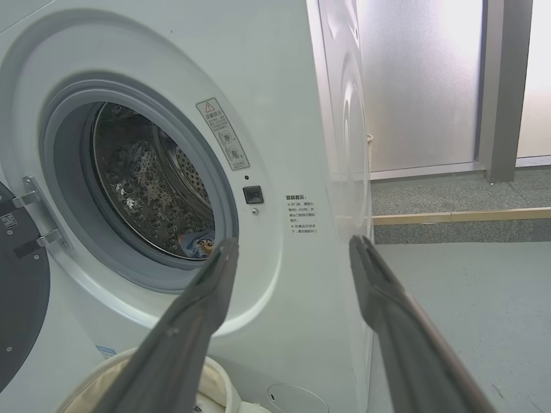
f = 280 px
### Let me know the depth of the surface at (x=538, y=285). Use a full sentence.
The surface at (x=538, y=285) sits 28.0 inches from the camera.

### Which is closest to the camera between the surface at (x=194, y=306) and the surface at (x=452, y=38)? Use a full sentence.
When the surface at (x=194, y=306) and the surface at (x=452, y=38) are compared by distance to the camera, the closer is the surface at (x=194, y=306).

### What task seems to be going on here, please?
Loading or unloading laundry

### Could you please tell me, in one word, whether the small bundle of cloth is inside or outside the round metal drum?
Inside

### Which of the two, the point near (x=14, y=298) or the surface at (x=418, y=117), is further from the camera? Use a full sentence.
Between the point near (x=14, y=298) and the surface at (x=418, y=117), the one lying at greater depth is the surface at (x=418, y=117).

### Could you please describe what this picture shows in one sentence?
A two-fingered gripper is in front of an open white front-loading washing machine with a bit of cloth in its drum, and a light-coloured container stands below the opening.

